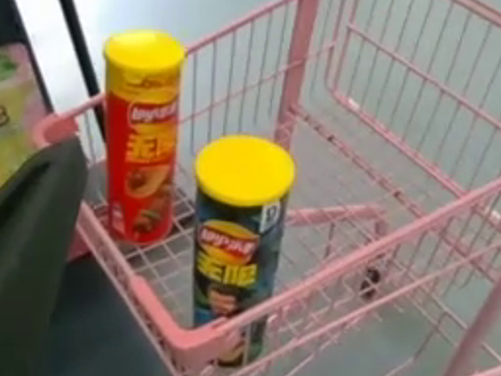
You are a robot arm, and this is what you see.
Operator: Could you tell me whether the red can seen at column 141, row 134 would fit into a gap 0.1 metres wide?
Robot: yes
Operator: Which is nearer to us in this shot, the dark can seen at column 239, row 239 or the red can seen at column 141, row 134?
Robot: the dark can
